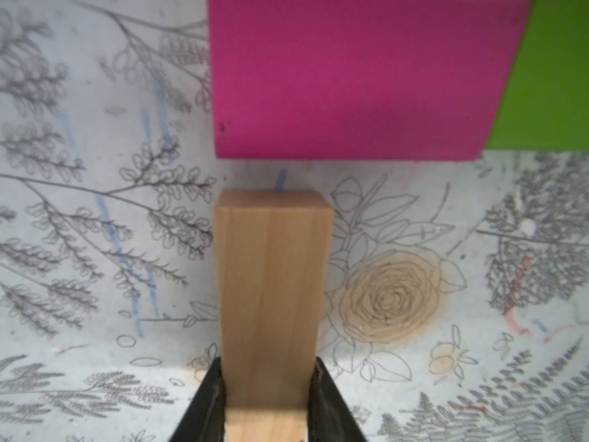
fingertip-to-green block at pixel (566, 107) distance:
4 inches.
